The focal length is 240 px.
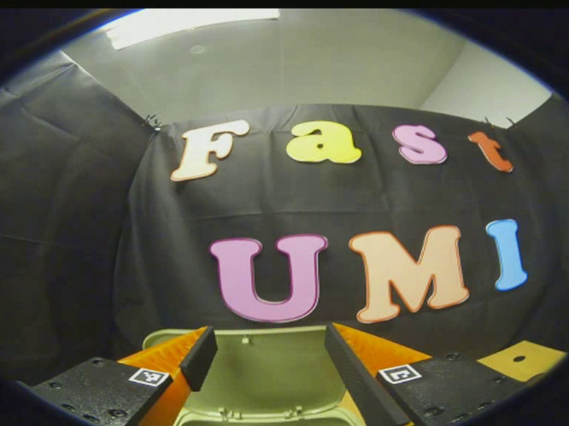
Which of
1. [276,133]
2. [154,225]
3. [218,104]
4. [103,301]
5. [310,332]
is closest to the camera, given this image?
[310,332]

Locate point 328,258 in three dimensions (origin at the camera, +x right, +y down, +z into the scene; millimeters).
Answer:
(109, 127, 555)

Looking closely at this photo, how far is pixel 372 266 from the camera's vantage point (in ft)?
1.75

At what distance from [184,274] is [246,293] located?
197mm

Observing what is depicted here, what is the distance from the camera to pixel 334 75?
4.865 ft

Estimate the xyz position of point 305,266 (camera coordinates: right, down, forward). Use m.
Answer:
(0.052, 0.150, 0.552)

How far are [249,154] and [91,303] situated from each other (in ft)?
2.40

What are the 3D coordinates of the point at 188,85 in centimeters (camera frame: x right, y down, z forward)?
(-68.6, -111.2, 137.4)

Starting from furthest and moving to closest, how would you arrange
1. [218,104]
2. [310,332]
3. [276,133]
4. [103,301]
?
[218,104]
[276,133]
[103,301]
[310,332]

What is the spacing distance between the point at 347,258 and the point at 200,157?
622mm

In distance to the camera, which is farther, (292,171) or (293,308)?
(292,171)

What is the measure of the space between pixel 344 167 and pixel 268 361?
61.6 centimetres

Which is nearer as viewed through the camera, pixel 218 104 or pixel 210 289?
pixel 210 289

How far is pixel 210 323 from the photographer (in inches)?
21.81

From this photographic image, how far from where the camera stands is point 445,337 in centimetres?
46.7

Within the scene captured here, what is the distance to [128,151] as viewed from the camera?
0.72 metres

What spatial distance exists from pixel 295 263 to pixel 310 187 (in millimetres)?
247

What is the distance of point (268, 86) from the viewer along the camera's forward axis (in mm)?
1554

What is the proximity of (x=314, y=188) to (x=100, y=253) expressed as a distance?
2.246 ft

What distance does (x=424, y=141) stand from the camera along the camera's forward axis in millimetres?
677

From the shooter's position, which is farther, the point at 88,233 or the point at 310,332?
the point at 88,233

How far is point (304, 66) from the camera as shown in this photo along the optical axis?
1.43 m

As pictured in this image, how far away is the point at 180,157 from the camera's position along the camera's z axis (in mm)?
793
